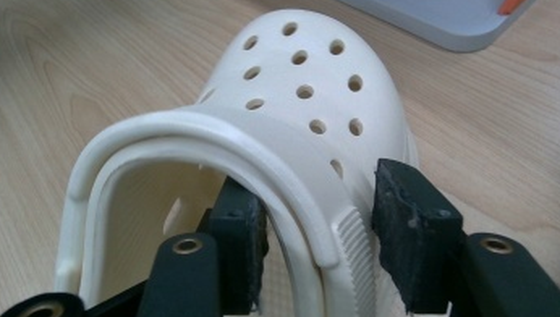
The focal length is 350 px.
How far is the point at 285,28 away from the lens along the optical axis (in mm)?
143

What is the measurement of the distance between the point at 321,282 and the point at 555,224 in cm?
13.2

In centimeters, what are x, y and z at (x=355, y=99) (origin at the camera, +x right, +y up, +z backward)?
(2.5, 2.0, -11.8)

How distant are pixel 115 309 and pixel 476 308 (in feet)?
0.219

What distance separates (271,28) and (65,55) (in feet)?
0.762

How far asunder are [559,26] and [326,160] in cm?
21.7

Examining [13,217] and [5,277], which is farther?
[13,217]

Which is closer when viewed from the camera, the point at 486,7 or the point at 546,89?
the point at 546,89

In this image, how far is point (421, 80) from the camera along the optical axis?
21.0 centimetres

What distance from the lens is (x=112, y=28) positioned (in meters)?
0.303

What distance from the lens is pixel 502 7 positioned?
8.14 inches

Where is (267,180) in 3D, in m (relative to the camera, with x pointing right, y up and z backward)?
(-0.003, -0.005, -0.083)

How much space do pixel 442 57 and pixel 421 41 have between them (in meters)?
0.019

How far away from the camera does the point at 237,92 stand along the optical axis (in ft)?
0.380

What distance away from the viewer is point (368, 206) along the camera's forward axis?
0.099 meters

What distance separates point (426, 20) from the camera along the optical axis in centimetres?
21.9

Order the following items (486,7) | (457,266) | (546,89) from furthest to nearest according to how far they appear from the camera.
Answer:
(486,7), (546,89), (457,266)

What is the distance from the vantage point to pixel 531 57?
20.3cm

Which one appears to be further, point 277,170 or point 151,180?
point 151,180

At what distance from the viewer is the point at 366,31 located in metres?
0.241

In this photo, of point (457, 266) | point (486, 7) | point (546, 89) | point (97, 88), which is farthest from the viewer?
point (97, 88)

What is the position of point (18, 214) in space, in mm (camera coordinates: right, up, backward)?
(-160, -34, -218)

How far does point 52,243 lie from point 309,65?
7.06 inches
